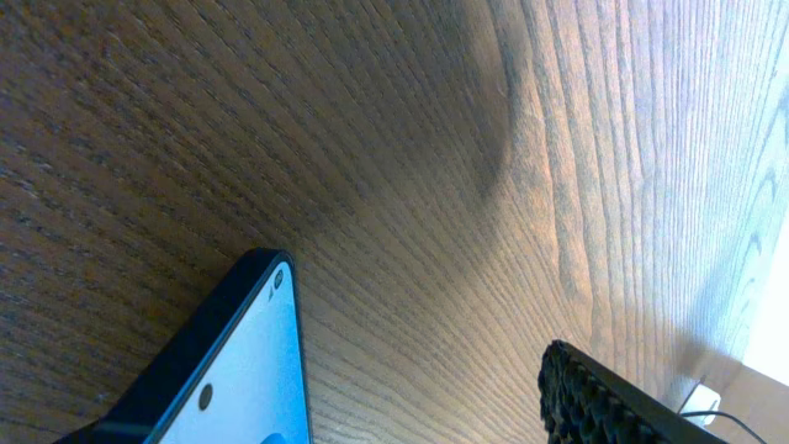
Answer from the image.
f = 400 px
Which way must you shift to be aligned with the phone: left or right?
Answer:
left
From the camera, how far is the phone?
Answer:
68 millimeters
